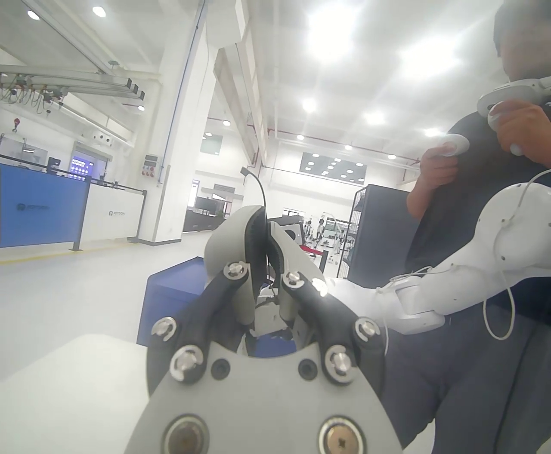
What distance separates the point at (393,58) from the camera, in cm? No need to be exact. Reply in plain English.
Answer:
The point at (393,58) appears at a camera distance of 408 centimeters.
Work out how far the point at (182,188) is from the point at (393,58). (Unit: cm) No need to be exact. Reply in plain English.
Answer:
Straight-line distance, the point at (182,188) to the point at (393,58): 543 centimeters.
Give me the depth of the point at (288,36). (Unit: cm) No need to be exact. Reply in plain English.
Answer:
The point at (288,36) is at a depth of 435 centimeters.
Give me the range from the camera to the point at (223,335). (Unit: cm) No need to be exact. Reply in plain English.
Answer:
Relative to the camera, the point at (223,335) sits at a depth of 8 centimeters.
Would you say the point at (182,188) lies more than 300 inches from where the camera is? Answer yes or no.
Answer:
no
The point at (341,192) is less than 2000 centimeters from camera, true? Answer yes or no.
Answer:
yes
